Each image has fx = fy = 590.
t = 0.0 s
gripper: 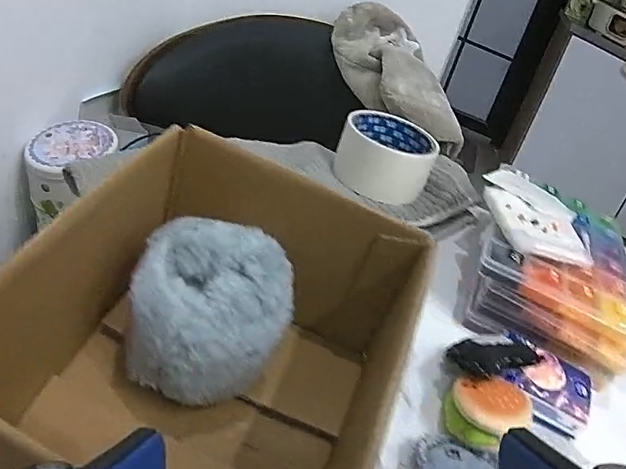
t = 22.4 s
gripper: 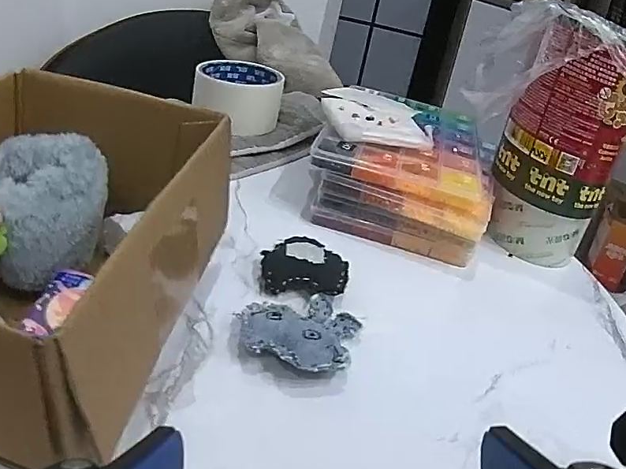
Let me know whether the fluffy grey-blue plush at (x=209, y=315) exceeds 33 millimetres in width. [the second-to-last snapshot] Yes
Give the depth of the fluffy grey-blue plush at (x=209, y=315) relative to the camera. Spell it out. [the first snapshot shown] Two hundred fifty-seven millimetres
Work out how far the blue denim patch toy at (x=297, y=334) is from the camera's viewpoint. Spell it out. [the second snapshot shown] Three hundred nine millimetres
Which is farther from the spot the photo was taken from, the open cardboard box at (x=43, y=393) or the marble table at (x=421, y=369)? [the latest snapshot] The marble table
